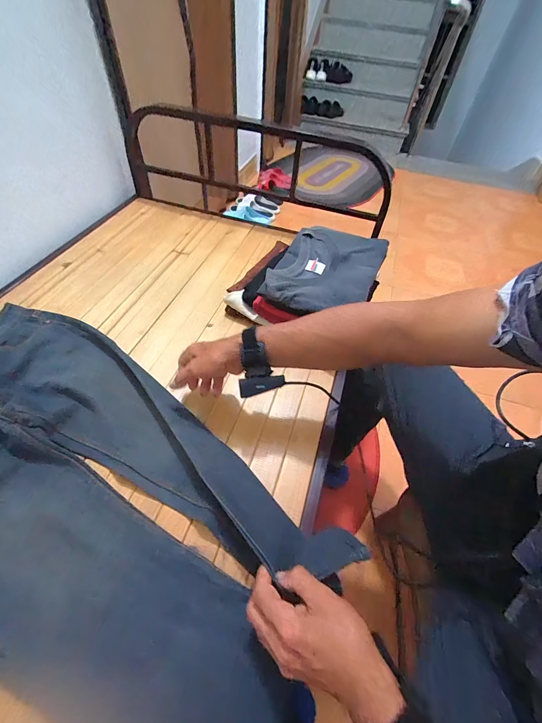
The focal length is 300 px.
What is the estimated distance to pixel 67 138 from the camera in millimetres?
817

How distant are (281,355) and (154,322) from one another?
38.0 cm

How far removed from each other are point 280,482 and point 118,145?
1.055 meters

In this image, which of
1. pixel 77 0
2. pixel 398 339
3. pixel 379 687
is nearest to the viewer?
pixel 379 687

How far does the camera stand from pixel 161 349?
0.625 meters

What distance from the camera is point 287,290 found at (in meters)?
0.603

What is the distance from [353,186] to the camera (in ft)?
7.184

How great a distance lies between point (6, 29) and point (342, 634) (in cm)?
121.0

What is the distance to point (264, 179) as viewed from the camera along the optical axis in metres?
2.058

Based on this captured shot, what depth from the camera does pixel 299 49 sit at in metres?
2.050

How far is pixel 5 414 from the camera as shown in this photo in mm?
472

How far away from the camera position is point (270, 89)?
1.896m

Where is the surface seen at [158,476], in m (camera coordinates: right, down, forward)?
(-0.171, 0.175, 0.464)

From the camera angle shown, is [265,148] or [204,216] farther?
[265,148]

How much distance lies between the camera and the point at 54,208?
846 mm

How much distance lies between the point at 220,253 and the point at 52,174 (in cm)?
49.6

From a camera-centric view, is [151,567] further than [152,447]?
No

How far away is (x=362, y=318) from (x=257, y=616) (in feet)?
1.164

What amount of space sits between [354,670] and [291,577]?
9.1 cm

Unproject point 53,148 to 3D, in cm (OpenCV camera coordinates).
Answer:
(-57.5, -56.1, 80.4)

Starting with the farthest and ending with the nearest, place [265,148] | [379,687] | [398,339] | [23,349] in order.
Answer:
[265,148] → [23,349] → [398,339] → [379,687]

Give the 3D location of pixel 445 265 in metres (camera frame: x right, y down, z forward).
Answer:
(0.956, -0.527, 1.673)

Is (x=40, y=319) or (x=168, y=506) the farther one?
(x=40, y=319)
